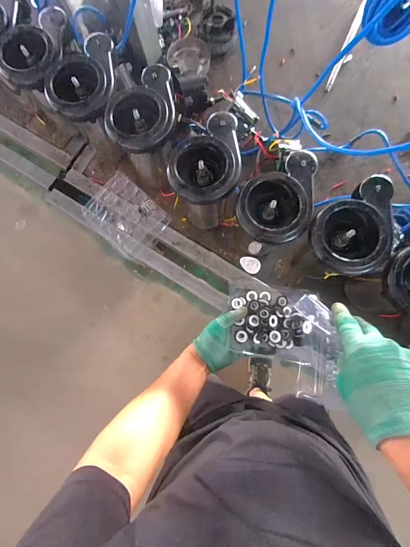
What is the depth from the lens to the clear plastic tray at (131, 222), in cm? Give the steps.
Opposite edges: (95, 194), (153, 246)
Physical size across the line of sight ~ 18.3 cm
Size in the image = sqrt((153 - 95)**2 + (246 - 194)**2) = 78 px
Focal length ~ 270 px
Depth = focal length * physical size / size in the image = 270 * 18.3 / 78 = 63.3 cm
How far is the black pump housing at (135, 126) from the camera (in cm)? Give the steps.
Opposite edges: (161, 64), (145, 185)
Physical size across the line of sight ~ 25.0 cm
Size in the image = sqrt((161 - 145)**2 + (185 - 64)**2) = 122 px
Depth = focal length * physical size / size in the image = 270 * 25.0 / 122 = 55.3 cm
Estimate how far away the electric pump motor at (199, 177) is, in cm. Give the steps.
Opposite edges: (234, 115), (191, 223)
Physical size across the line of sight ~ 23.6 cm
Size in the image = sqrt((234 - 191)**2 + (223 - 115)**2) = 116 px
Depth = focal length * physical size / size in the image = 270 * 23.6 / 116 = 54.9 cm
